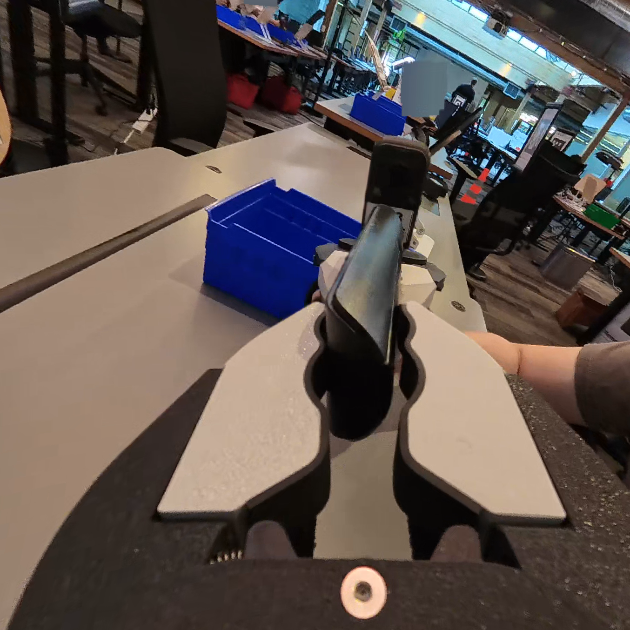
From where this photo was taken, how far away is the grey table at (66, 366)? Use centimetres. ~35.7 centimetres
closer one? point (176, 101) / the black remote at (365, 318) the black remote at (365, 318)
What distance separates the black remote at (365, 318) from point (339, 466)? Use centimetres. ~29.7 centimetres
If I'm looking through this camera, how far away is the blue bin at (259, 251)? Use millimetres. ~461 millimetres
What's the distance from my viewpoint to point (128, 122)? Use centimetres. ~286.9 centimetres
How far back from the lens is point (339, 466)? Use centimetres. ~36.1 centimetres
